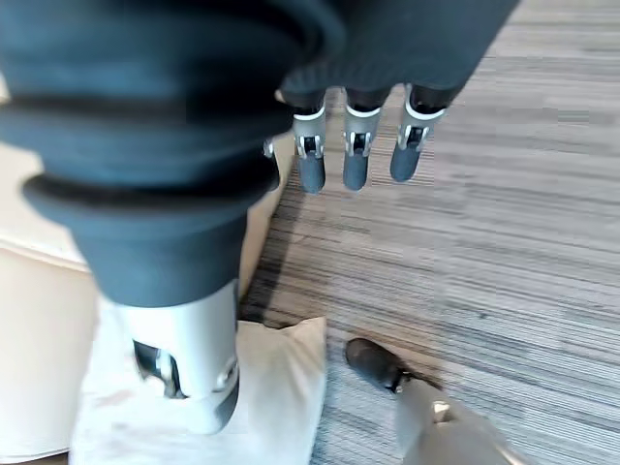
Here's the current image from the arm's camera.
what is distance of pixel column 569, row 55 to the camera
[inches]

25.2 inches or so.

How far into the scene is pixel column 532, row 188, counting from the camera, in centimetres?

58.6 centimetres, roughly.

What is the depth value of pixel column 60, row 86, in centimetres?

It's about 3.9 centimetres away.

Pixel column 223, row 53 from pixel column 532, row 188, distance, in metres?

Straight line: 0.720 metres.

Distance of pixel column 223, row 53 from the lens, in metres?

It's roughly 0.044 metres from the lens.

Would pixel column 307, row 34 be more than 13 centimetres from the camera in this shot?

No.

